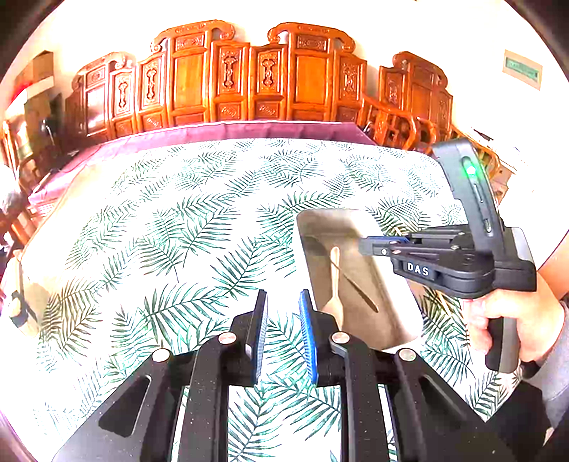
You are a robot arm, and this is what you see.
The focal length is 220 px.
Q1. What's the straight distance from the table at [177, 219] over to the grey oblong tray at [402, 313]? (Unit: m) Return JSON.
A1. {"value_m": 0.372}

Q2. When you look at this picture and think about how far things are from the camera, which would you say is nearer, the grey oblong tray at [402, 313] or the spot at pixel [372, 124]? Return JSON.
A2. {"value": "grey oblong tray at [402, 313]"}

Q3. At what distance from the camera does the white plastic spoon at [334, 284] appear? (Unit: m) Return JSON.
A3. {"value_m": 0.279}

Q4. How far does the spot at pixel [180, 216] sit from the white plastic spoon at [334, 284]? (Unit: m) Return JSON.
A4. {"value_m": 0.278}

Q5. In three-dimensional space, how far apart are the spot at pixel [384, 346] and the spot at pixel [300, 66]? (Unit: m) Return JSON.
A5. {"value_m": 1.329}

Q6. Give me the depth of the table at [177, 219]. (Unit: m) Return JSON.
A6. {"value_m": 0.346}

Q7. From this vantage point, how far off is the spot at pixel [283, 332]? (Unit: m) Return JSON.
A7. {"value_m": 0.240}

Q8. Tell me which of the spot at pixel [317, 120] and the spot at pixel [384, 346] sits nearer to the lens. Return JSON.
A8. {"value": "spot at pixel [384, 346]"}

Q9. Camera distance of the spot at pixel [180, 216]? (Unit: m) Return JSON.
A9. {"value_m": 0.353}

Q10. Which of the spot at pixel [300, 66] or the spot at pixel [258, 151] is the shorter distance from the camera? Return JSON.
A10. {"value": "spot at pixel [258, 151]"}

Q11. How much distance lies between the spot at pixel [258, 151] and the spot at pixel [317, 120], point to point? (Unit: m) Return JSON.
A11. {"value_m": 0.804}

